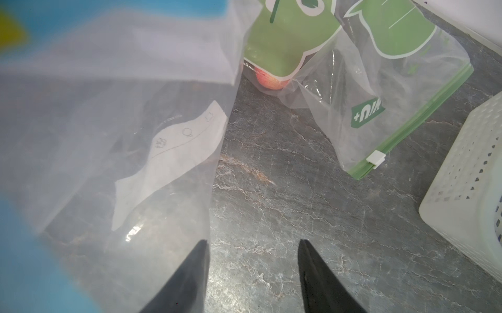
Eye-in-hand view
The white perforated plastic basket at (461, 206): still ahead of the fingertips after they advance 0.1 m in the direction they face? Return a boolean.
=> false
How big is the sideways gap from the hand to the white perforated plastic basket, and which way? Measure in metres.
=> 0.222 m to the right
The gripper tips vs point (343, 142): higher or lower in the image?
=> lower
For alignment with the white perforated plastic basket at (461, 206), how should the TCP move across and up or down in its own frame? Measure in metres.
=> 0.222 m to the right, then 0.045 m down
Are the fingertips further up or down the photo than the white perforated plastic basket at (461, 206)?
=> down
